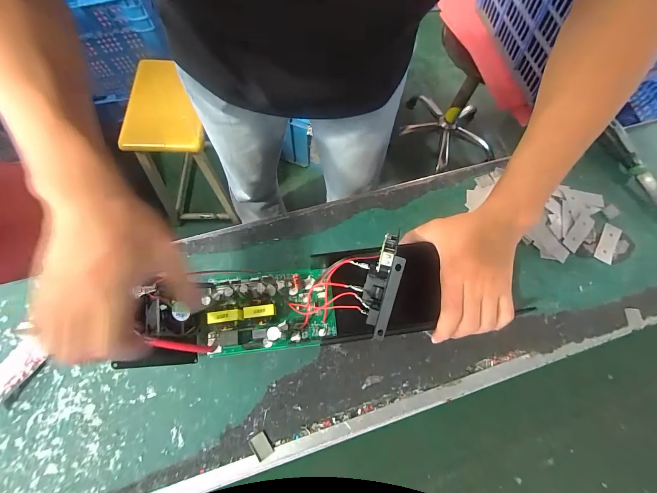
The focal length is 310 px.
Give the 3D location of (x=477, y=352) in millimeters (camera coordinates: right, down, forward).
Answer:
(186, 133, 382)

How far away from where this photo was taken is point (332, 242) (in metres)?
0.42

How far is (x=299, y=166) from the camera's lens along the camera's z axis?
1.34 metres

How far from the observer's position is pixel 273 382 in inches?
14.07

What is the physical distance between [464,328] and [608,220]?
1.103ft

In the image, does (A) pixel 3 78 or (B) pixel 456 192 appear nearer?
(A) pixel 3 78

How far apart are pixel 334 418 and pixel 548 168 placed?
34.3cm

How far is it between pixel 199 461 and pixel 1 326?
29.3cm

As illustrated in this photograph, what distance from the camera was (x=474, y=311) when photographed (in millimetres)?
318

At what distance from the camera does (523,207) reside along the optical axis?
307 millimetres

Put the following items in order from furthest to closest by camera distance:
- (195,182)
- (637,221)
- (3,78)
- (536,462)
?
(195,182) → (637,221) → (536,462) → (3,78)

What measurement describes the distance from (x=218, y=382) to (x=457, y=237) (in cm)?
31.7

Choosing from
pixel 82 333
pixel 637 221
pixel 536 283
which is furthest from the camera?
pixel 637 221

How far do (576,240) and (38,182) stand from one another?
611 millimetres

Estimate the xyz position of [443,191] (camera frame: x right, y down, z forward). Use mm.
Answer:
(175, -83, 465)

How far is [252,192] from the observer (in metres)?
0.77

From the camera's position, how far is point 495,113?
141.5cm

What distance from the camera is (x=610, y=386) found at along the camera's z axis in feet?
1.24

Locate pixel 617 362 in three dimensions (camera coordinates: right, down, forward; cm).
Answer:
(37.0, 14.9, 39.2)

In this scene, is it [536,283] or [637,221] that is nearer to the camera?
[536,283]

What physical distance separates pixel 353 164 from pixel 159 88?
2.132 feet

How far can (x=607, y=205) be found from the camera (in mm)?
466
